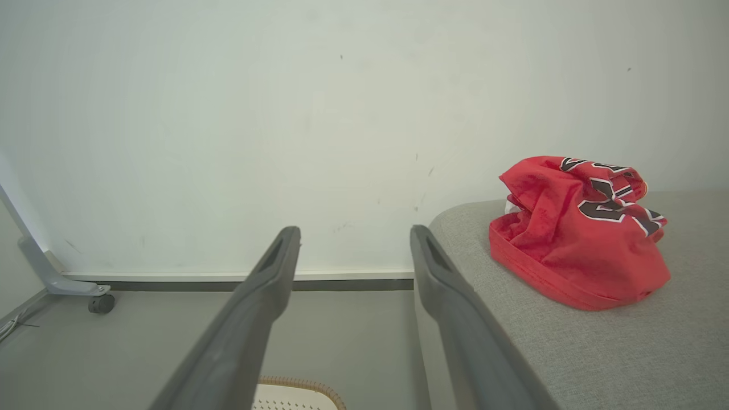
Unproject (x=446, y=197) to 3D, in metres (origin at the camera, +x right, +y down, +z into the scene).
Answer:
(0.190, -0.073, 0.650)

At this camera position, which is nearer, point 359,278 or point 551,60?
point 551,60

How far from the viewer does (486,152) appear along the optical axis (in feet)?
1.957

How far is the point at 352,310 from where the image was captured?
2.431 ft

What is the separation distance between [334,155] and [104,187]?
614 mm

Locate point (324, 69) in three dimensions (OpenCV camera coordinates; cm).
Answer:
(-8.1, -31.4, 54.1)

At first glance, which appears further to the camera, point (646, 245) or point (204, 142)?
point (204, 142)

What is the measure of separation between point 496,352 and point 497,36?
61.5cm

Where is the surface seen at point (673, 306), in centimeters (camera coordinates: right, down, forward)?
(28.8, 7.3, 24.3)

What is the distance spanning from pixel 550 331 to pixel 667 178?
25.15 inches

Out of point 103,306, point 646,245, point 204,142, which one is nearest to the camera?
point 646,245

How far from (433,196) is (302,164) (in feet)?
1.025

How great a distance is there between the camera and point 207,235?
2.432 feet

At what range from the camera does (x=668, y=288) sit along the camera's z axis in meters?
0.259

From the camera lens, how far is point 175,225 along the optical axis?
2.400ft

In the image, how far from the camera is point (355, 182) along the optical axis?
647 millimetres

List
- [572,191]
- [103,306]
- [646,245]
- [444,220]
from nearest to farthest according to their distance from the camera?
[646,245] < [572,191] < [444,220] < [103,306]

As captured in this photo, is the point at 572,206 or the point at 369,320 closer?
the point at 572,206

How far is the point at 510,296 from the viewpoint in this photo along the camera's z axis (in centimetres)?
30.3

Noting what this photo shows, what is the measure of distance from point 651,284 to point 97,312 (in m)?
1.168

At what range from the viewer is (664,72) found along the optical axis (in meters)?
0.492

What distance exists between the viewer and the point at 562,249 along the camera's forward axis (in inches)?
11.01

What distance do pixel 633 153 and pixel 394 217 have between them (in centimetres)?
53.3
